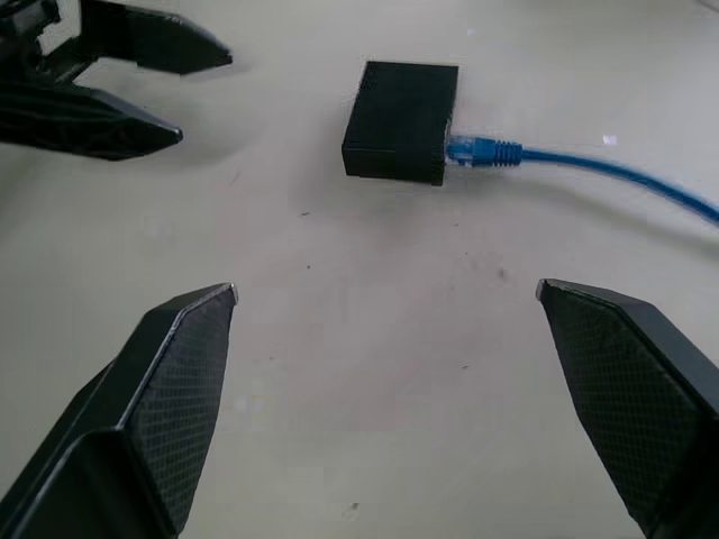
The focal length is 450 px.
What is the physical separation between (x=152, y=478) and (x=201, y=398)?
1.9 centimetres

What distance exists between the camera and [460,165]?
198 millimetres

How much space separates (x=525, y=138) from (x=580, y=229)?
2.01 inches

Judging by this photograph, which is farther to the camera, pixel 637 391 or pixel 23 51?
pixel 23 51

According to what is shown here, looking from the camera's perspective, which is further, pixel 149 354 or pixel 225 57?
pixel 225 57

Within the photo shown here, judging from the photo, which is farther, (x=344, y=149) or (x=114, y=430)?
(x=344, y=149)

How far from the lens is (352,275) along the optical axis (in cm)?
18.2

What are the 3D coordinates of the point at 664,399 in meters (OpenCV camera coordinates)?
(0.044, 0.018, 0.062)

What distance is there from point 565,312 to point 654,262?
0.343 feet

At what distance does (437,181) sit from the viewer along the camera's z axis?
196 mm

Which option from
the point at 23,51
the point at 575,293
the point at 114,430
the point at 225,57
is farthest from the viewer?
the point at 225,57

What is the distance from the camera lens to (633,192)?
0.180 meters

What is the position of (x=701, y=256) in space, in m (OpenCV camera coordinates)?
(0.131, -0.005, 0.165)

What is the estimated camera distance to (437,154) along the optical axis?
186 millimetres

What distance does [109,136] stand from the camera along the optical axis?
177 millimetres

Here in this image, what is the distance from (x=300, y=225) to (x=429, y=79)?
9.1 centimetres

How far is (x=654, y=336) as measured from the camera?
0.068m

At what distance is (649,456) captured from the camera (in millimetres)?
65

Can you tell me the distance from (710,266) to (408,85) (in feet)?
0.469

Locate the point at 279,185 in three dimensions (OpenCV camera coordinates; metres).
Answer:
(-0.034, -0.039, 0.205)

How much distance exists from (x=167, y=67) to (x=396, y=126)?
125 mm

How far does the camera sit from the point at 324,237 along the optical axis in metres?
0.191

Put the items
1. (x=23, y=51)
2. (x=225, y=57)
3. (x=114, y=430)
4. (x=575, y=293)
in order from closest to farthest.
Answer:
(x=114, y=430)
(x=575, y=293)
(x=23, y=51)
(x=225, y=57)
